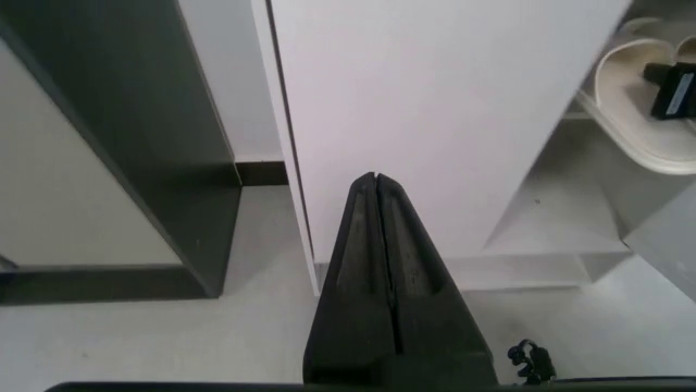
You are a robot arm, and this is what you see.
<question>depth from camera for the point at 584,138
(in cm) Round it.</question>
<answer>66 cm</answer>
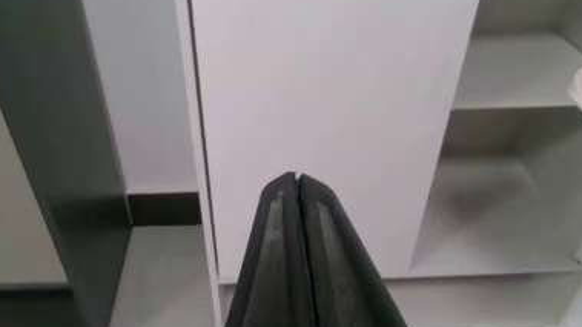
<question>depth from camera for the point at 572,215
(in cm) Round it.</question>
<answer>74 cm</answer>
